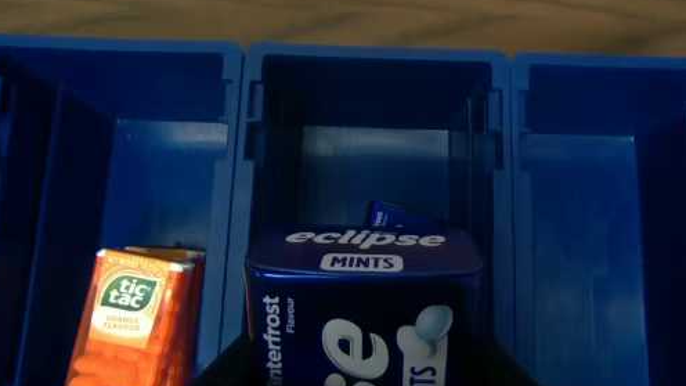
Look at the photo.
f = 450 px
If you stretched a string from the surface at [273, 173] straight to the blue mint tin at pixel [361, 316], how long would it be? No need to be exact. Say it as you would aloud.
thirteen centimetres

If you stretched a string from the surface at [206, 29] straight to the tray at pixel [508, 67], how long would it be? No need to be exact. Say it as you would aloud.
eighteen centimetres

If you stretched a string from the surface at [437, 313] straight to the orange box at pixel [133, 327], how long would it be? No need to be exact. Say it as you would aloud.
sixteen centimetres

